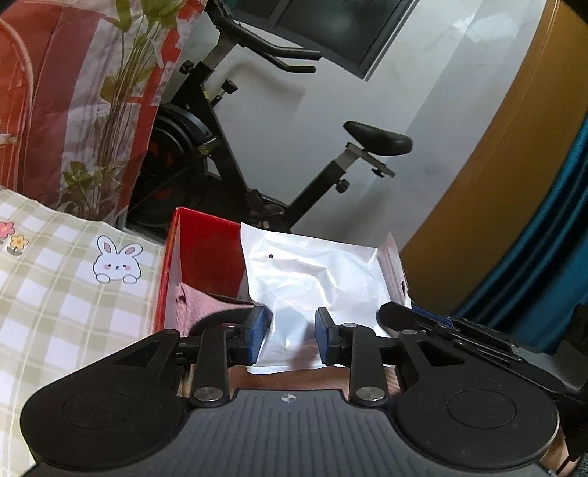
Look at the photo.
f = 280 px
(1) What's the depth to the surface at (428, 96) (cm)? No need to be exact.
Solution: That's 99 centimeters.
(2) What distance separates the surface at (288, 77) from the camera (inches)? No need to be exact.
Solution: That's 40 inches.
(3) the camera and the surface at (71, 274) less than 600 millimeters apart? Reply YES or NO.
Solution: YES
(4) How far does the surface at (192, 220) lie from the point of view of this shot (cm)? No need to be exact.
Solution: It's about 29 centimeters away.
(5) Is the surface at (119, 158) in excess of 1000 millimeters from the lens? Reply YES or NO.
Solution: NO
